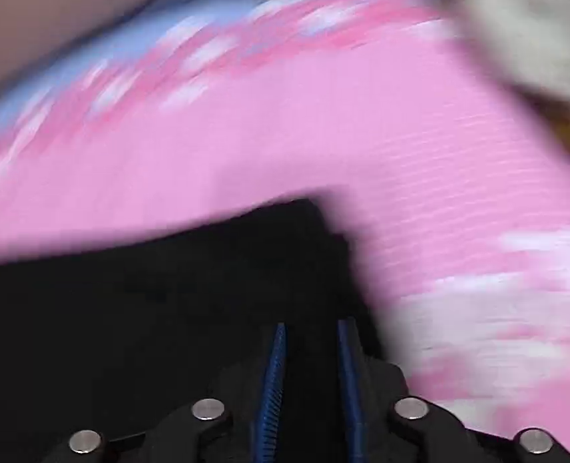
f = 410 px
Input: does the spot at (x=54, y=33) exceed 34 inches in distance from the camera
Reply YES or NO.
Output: NO.
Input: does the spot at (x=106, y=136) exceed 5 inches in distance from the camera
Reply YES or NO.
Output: YES.
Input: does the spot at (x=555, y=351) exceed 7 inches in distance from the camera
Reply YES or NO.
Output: NO.
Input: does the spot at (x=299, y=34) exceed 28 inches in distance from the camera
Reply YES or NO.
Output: NO.
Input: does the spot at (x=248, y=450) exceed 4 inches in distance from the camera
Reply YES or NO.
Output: NO.
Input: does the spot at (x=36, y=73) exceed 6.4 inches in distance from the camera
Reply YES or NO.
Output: YES.
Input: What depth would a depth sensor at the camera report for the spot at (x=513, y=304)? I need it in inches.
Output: About 5.6 inches.
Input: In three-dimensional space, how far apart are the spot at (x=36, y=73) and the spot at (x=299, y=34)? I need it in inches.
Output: About 12.9 inches.
